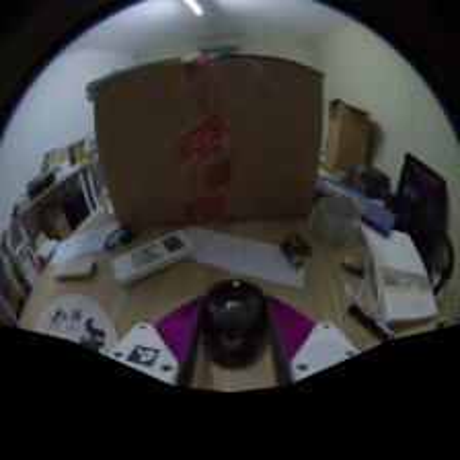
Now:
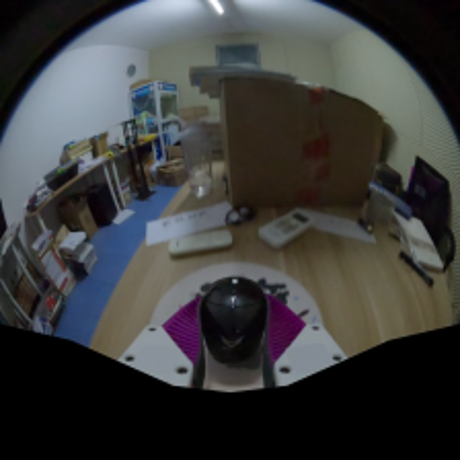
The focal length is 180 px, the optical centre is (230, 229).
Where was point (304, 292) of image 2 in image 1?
hidden
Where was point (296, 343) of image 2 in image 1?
on the gripper
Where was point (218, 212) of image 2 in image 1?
[107, 233]
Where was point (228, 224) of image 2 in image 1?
[104, 249]
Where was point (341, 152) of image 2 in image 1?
[249, 140]
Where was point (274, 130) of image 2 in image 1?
[137, 131]
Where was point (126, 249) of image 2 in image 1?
hidden
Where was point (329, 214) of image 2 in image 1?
[234, 235]
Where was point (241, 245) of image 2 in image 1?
[98, 275]
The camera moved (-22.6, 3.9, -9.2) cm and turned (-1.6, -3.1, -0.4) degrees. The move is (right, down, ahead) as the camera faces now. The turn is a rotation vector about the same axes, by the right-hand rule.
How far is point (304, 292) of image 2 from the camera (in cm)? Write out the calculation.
In image 1: hidden, so can't triangulate
Depth ~ 23.6 cm
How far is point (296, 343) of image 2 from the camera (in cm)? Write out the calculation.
In image 1: it moves with the camera, so can't triangulate
Depth ~ 7.8 cm
